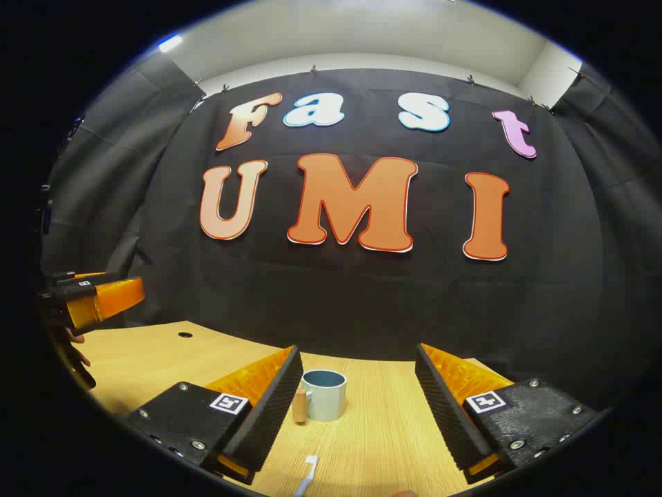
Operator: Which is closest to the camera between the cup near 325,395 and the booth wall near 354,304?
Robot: The cup sits closer.
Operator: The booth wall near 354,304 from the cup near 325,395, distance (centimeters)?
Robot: Best guess: 36.3 centimetres.
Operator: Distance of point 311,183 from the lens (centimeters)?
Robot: The camera is 63.7 centimetres from point 311,183.
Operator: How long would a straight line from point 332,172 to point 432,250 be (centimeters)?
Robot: About 38.4 centimetres, straight-line.
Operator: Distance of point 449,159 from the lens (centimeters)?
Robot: The depth is 55.5 centimetres.
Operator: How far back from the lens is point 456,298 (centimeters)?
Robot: About 54.6 centimetres.
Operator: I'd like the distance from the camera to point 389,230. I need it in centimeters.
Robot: Close to 58.8 centimetres.
